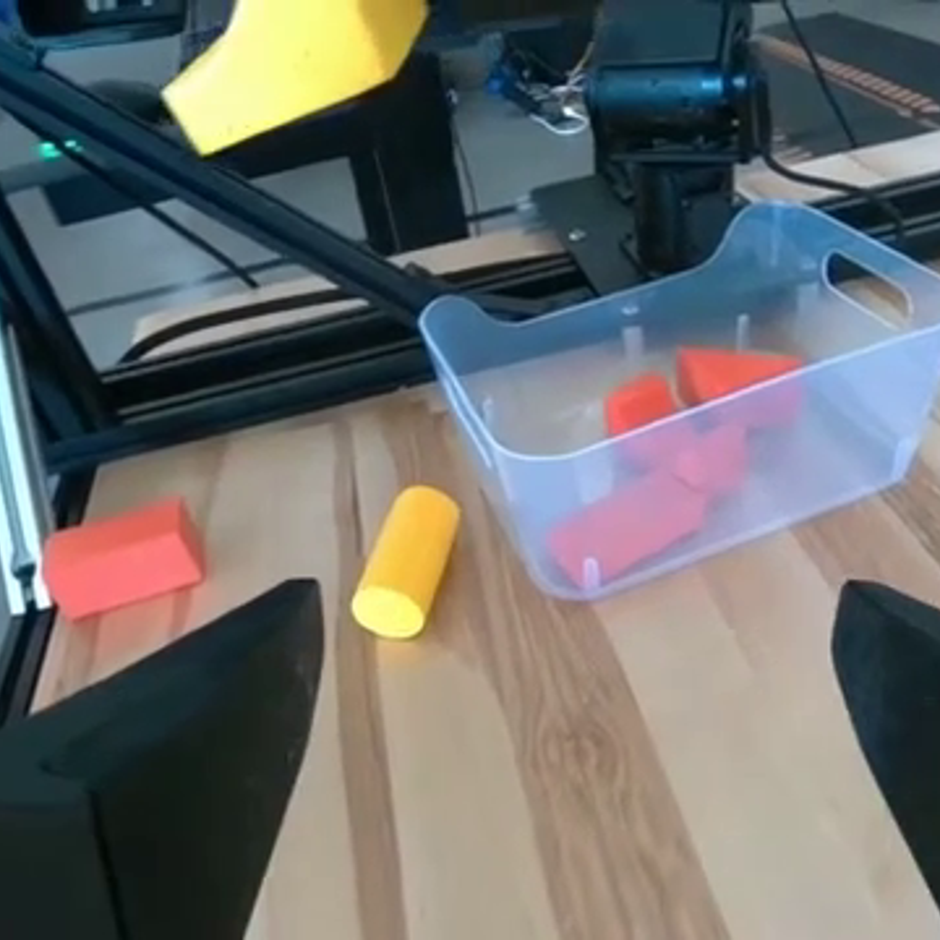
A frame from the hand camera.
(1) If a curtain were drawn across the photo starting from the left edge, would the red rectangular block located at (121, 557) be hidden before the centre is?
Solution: Yes
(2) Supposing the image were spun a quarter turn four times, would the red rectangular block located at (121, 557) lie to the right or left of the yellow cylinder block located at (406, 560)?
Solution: Left
